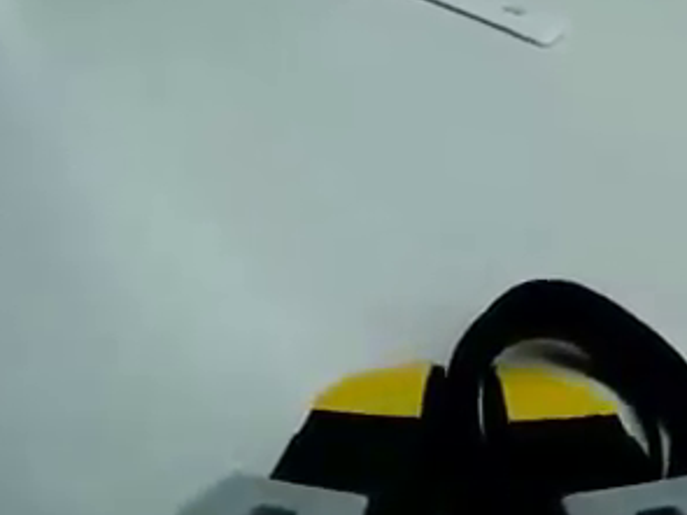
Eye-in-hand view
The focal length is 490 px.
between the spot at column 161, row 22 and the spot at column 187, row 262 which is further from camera the spot at column 161, row 22
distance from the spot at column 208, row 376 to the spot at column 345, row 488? 73 mm
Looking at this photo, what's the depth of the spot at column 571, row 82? 264 mm
